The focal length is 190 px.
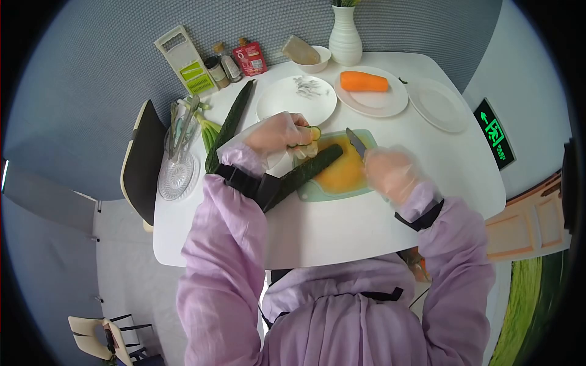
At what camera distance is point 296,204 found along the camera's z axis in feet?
1.202

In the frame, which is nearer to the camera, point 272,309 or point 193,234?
point 193,234

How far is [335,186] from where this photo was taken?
358 millimetres

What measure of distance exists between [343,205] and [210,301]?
279 mm

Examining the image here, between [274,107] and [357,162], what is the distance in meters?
0.250

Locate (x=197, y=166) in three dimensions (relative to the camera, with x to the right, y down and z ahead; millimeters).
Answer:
(-249, -52, 461)

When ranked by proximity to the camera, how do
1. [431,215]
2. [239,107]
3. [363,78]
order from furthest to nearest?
[239,107], [363,78], [431,215]

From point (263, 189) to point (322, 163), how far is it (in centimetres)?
12.7

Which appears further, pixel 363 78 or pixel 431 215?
pixel 363 78

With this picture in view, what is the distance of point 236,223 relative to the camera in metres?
0.236

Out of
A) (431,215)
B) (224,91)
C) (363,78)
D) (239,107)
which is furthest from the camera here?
(224,91)

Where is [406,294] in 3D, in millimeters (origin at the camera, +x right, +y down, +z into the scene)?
(303, 286, 361)

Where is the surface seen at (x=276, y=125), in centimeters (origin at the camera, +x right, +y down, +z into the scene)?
(-2.3, -9.5, 28.6)

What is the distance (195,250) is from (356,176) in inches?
12.24

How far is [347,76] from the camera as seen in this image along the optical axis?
0.393m

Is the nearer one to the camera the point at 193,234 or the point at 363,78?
the point at 193,234

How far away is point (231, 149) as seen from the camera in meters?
0.263

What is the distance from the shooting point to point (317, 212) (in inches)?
13.88

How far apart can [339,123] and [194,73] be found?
488mm

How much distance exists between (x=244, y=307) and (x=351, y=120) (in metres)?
0.426

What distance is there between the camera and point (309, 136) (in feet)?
0.991

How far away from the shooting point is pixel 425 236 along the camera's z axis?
22.7 centimetres

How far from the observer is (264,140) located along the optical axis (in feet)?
0.893
